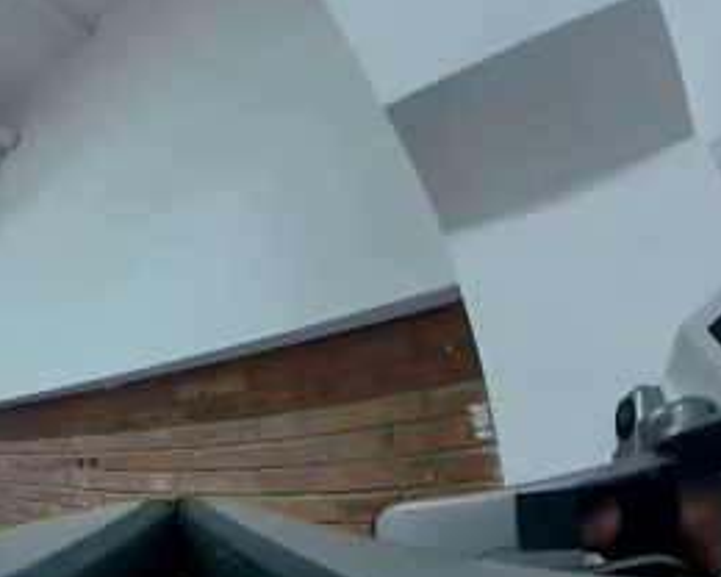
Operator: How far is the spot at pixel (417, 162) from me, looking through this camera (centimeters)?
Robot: I'd say 65.9 cm.
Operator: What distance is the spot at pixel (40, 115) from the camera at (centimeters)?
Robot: The spot at pixel (40, 115) sits about 154.5 cm away.
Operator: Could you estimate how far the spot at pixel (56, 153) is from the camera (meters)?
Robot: The camera is 1.350 m from the spot at pixel (56, 153).
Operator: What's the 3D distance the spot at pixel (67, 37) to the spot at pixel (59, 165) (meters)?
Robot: Around 0.850 m.
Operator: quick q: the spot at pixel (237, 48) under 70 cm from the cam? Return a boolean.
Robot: false
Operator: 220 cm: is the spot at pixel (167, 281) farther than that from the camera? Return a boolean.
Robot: false
